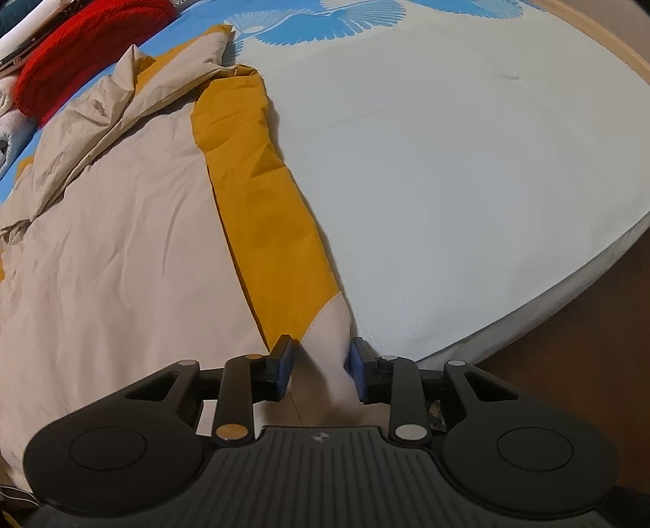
Pixel (x=578, y=360) lies at roughly 14.3cm from the camera.
Pixel (x=414, y=236) lies at roughly 18.9cm from the camera.
The brown floor seen at (x=577, y=366) lies at roughly 14.1cm from the camera.
Pixel (x=120, y=76) lies at roughly 39.9cm from the camera.
Pixel (x=462, y=251) lies at roughly 17.8cm from the camera.
Pixel (x=443, y=154) lies at roughly 21.1cm from the camera.
